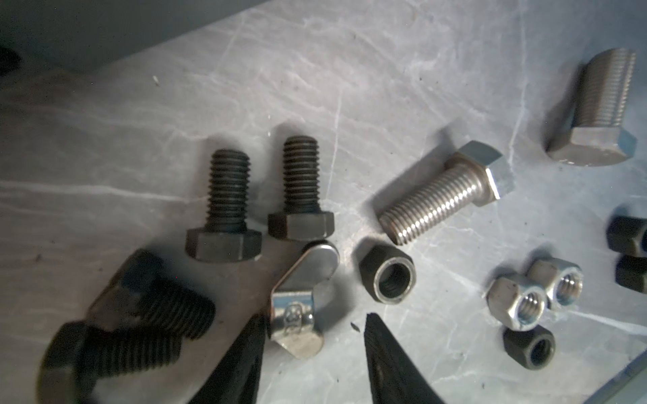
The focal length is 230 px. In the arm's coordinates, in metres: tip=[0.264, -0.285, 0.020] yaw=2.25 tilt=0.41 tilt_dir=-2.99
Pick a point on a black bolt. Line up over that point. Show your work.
Black bolt: at (223, 241)
Going straight down, the gripper lands at: (313, 329)
Offset right in the picture ≈ -0.031 m
Offset up in the picture ≈ 0.041 m
Picture right, in the arm's axes = (cos(yaw), sin(yaw)) = (cos(2.25), sin(2.25)) = (-0.628, 0.778)
Picture up, in the arm's axes = (-sin(yaw), cos(yaw)) = (-0.778, -0.628)
Move = offset right × picture right + offset up × picture up = -0.031 × (-0.628, 0.778) + 0.041 × (-0.778, -0.628) = (-0.012, -0.050) m
Target = tip + move = (0.264, -0.285) + (-0.012, -0.050) = (0.252, -0.335) m
Length of the move = √((-0.012)² + (-0.050)²) = 0.051 m
Lined up to begin with (within 0.02 m)? 0.051 ≥ 0.02, so no
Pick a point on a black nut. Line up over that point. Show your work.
Black nut: at (529, 347)
Going straight down, the gripper lands at: (313, 329)
Offset right in the picture ≈ 0.116 m
Offset up in the picture ≈ -0.025 m
Picture right, in the arm's axes = (cos(yaw), sin(yaw)) = (cos(2.25), sin(2.25)) = (-0.628, 0.778)
Picture up, in the arm's axes = (-sin(yaw), cos(yaw)) = (-0.778, -0.628)
Move = offset right × picture right + offset up × picture up = 0.116 × (-0.628, 0.778) + (-0.025) × (-0.778, -0.628) = (-0.053, 0.106) m
Target = tip + move = (0.264, -0.285) + (-0.053, 0.106) = (0.211, -0.179) m
Length of the move = √((-0.053)² + 0.106²) = 0.119 m
Lined up to begin with (within 0.02 m)? 0.119 ≥ 0.02, so no
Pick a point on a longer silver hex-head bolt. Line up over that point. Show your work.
Longer silver hex-head bolt: at (477, 180)
Going straight down, the gripper lands at: (313, 329)
Offset right in the picture ≈ 0.063 m
Offset up in the picture ≈ 0.057 m
Picture right, in the arm's axes = (cos(yaw), sin(yaw)) = (cos(2.25), sin(2.25)) = (-0.628, 0.778)
Picture up, in the arm's axes = (-sin(yaw), cos(yaw)) = (-0.778, -0.628)
Move = offset right × picture right + offset up × picture up = 0.063 × (-0.628, 0.778) + 0.057 × (-0.778, -0.628) = (-0.084, 0.013) m
Target = tip + move = (0.264, -0.285) + (-0.084, 0.013) = (0.180, -0.272) m
Length of the move = √((-0.084)² + 0.013²) = 0.085 m
Lined up to begin with (within 0.02 m)? 0.085 ≥ 0.02, so no
